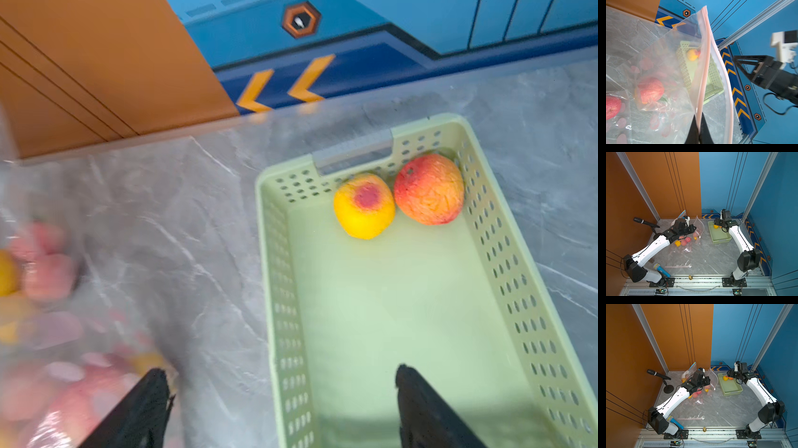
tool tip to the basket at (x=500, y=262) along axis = 16.6 cm
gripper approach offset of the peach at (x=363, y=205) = 22.4 cm
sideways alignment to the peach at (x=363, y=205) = right by 8.1 cm
